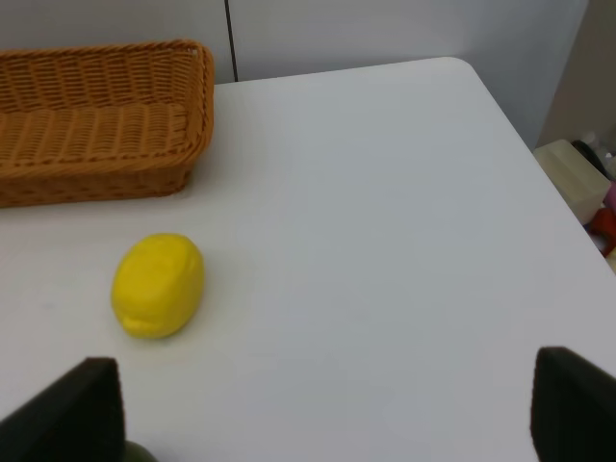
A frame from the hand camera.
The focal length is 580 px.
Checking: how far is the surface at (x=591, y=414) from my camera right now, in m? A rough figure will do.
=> about 0.10 m
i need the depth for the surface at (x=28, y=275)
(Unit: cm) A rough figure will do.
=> about 48 cm
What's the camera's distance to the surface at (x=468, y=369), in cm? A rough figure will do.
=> about 41 cm
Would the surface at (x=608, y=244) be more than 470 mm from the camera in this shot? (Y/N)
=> Y
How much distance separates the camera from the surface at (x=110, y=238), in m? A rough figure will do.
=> about 0.51 m
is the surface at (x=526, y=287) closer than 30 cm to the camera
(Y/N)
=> N
